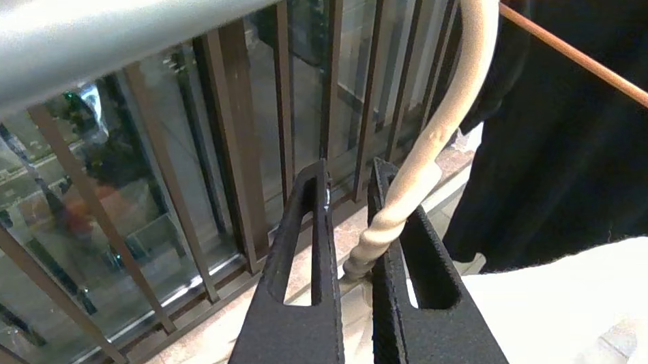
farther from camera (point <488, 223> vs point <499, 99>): Point <488, 223>.
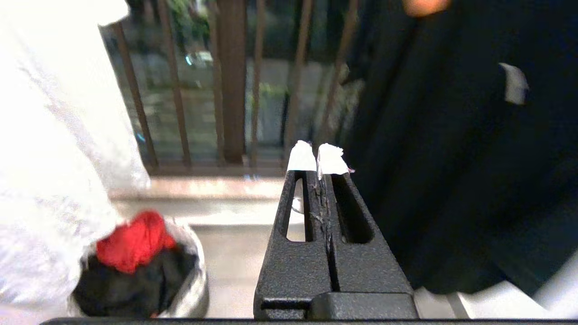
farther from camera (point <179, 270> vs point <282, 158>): Point <282, 158>.
